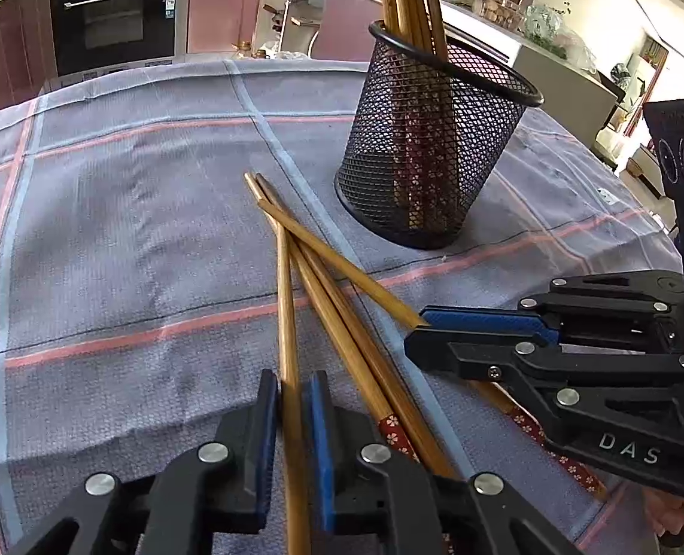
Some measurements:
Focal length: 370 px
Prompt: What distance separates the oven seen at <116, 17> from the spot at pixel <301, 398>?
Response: Approximately 94.1 in.

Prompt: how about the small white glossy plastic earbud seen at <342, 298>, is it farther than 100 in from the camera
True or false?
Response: Can't see any small white glossy plastic earbud.

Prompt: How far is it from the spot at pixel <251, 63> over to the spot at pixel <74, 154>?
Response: Approximately 7.0 in.

